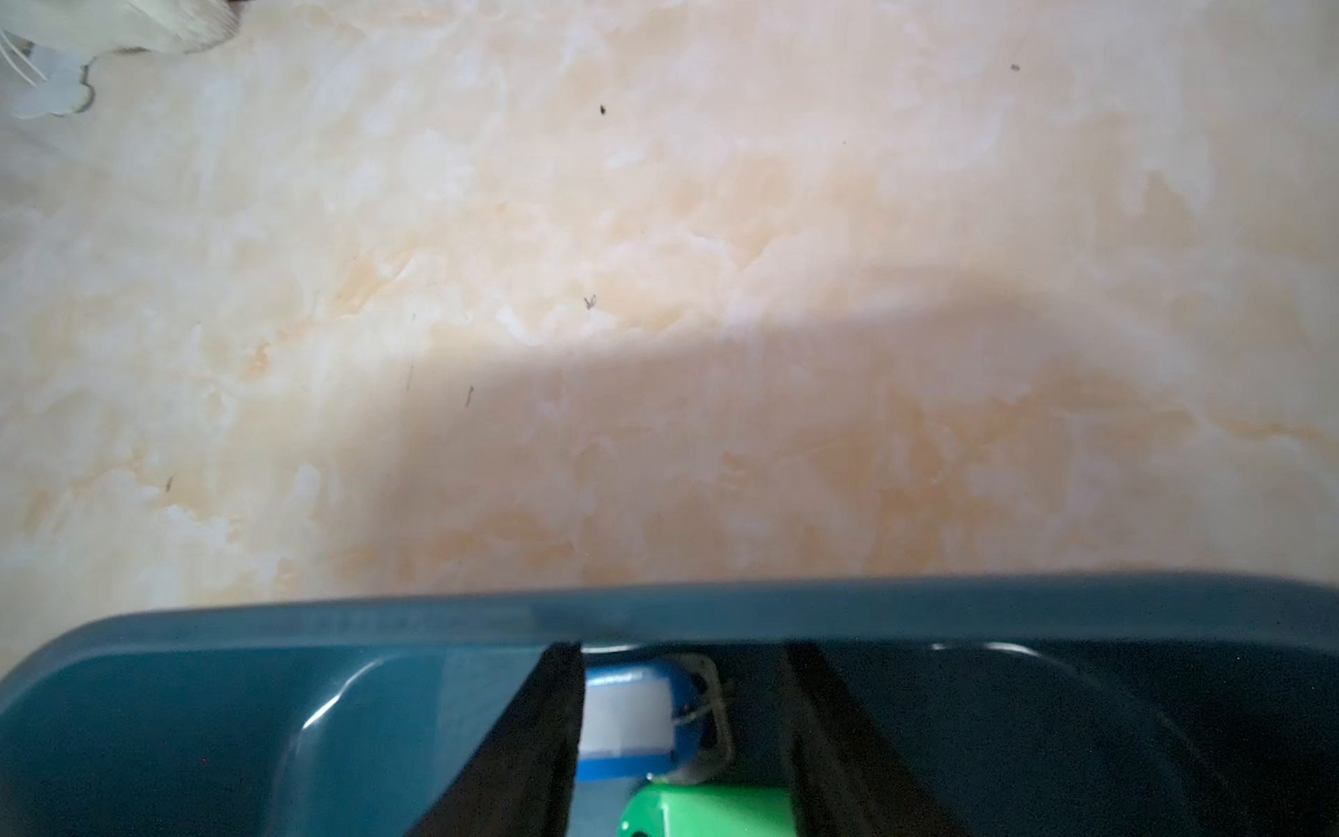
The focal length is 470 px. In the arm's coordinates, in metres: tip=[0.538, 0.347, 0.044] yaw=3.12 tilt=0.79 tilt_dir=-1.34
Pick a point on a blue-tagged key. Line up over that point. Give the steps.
Blue-tagged key: at (626, 717)
Spot straight below the gripper: (694, 663)
Gap right in the picture ≈ -0.016 m
Gap up in the picture ≈ -0.011 m
Picture right, in the arm's axes = (cos(yaw), sin(yaw)) = (cos(3.12), sin(3.12)) = (-1.000, 0.022)
Picture up, in the arm's axes = (-sin(yaw), cos(yaw)) = (-0.022, -1.000)
Move = gap right × picture right + gap up × picture up = -0.016 × (-1.000, 0.022) + (-0.011) × (-0.022, -1.000) = (0.016, 0.011) m
Goal = tip + move = (0.538, 0.347) + (0.016, 0.011) = (0.554, 0.358) m
Length of the move = √(0.016² + 0.011²) = 0.019 m
Lined up already (within 0.02 m)? 0.019 < 0.02, so yes
